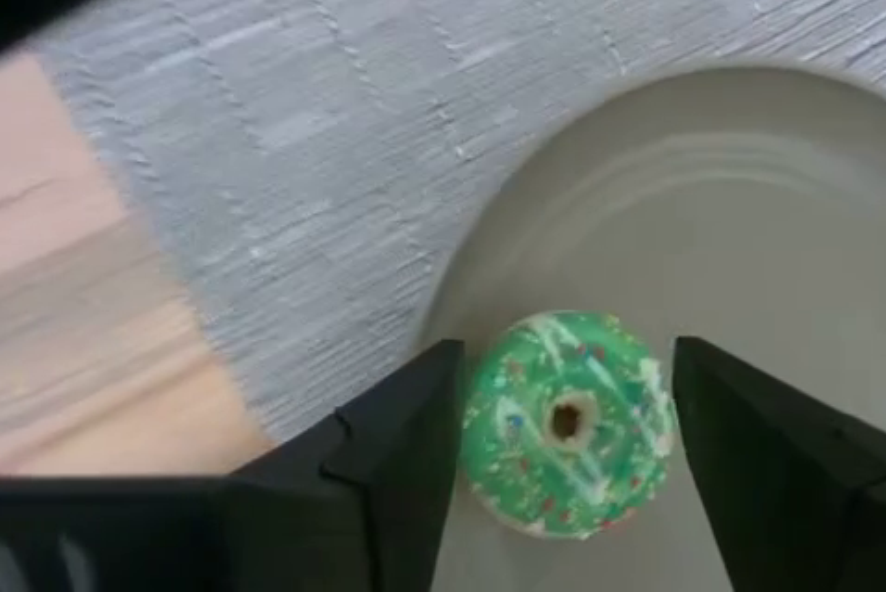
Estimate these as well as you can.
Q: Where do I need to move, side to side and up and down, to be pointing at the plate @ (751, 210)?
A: That's 2in right and 0in up.
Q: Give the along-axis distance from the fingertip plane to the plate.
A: 3in from the fingertips.
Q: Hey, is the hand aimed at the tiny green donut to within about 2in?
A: yep
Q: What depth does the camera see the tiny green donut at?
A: 5in, roughly.
